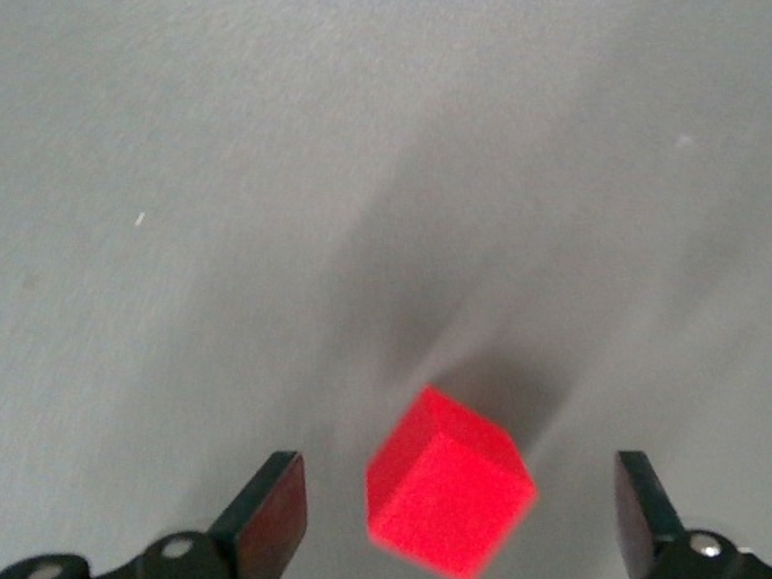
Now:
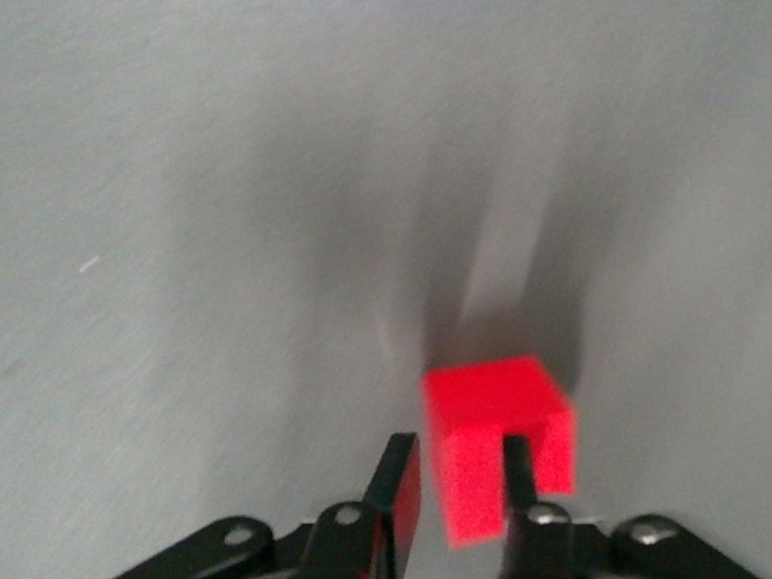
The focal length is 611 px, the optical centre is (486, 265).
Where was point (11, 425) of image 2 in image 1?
[1, 333]
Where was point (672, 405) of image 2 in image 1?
[588, 538]
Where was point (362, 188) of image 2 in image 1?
[392, 242]
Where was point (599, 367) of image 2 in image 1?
[535, 477]
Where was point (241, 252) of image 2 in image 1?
[270, 257]
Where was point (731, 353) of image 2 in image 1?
hidden
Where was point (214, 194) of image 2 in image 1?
[270, 201]
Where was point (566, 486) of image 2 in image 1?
[473, 571]
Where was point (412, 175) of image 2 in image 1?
[438, 247]
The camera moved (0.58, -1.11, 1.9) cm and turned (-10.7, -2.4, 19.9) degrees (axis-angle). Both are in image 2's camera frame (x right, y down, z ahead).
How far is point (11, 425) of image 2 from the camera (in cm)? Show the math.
In image 1: (1, 333)
Lens distortion: small
With the camera's turn undone = (1, 333) rotated by (10.7, 2.4, -19.9) degrees = (83, 368)
Disparity in x = 83 − 11 = 72 px
Pixels from centre = 83 − 486 = -403 px
Depth = (focal length × move right − pixels from centre × move ahead) / disparity = (611 × 0.58 − (-403) × 1.9) / 72 = (354.38 − (-765.7)) / 72 = 1120.08 / 72 = 15.6 cm
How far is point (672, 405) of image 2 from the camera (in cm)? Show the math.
In image 1: (588, 538)
Lens distortion: small
With the camera's turn undone = (588, 538) rotated by (10.7, 2.4, -19.9) degrees = (672, 363)
Disparity in y = 363 − 405 = -42 px
Pixels from centre = 363 − 265 = 98 px
Depth = (focal length × move down − pixels from centre × move ahead) / disparity = (611 × (-1.11) − 98 × 1.9) / (-42) = (-678.21 − 186.2) / (-42) = -864.41 / (-42) = 20.6 cm
